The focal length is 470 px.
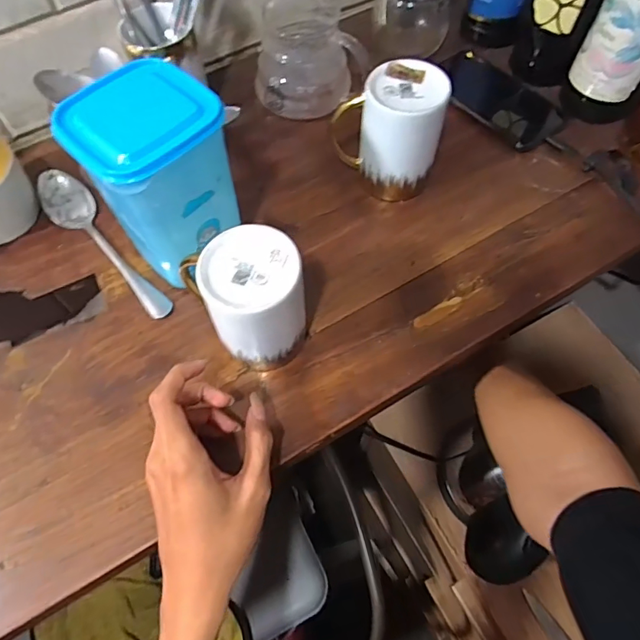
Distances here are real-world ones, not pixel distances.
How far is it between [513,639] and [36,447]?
55.0 centimetres

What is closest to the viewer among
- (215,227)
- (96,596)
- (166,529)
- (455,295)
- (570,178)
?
(166,529)

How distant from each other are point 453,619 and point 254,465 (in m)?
0.63

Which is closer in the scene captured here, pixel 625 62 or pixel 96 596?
pixel 625 62

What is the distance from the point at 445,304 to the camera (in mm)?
412

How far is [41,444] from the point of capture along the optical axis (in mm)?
359

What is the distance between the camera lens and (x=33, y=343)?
393mm

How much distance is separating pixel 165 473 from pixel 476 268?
305mm

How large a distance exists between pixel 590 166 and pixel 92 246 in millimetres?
483

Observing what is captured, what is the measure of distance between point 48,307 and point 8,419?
525mm

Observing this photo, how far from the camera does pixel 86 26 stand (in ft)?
1.45

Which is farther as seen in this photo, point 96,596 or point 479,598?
point 479,598

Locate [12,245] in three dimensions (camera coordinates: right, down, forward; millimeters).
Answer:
(-292, -71, 438)

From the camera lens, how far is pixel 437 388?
694 mm

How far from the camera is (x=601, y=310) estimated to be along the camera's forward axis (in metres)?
0.71

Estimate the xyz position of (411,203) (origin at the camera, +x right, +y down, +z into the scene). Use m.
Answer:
(0.088, -0.114, 0.461)

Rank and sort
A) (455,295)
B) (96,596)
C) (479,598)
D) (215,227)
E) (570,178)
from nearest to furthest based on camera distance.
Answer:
1. (215,227)
2. (455,295)
3. (570,178)
4. (96,596)
5. (479,598)

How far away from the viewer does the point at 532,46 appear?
0.51m

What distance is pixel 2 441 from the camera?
0.36 metres

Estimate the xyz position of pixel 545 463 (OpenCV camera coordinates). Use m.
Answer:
(0.153, 0.097, 0.332)

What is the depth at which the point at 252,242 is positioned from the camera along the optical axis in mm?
321

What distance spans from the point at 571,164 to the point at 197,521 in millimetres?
464

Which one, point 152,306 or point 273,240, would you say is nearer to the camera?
point 273,240
